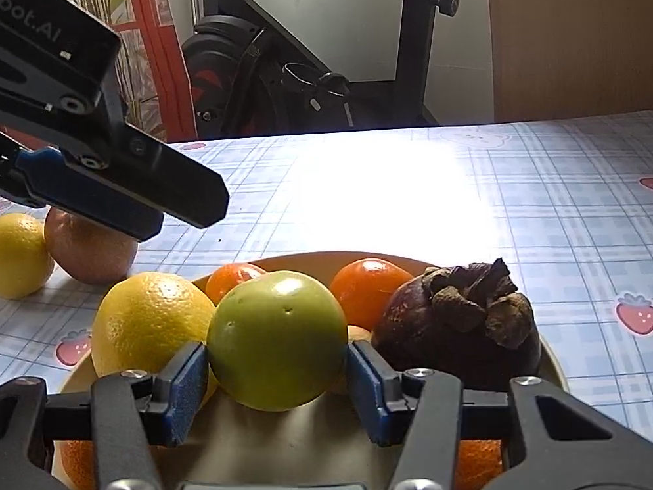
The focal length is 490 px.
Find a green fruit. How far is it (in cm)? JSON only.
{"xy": [278, 342], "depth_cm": 12.4}
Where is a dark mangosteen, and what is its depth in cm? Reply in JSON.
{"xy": [454, 329], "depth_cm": 13.8}
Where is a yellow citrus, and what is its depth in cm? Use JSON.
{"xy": [153, 321], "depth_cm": 17.7}
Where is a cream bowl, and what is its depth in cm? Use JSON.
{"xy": [550, 366], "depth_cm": 14.4}
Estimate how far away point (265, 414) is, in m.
0.19
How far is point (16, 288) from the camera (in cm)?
29.2
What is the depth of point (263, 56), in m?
1.14
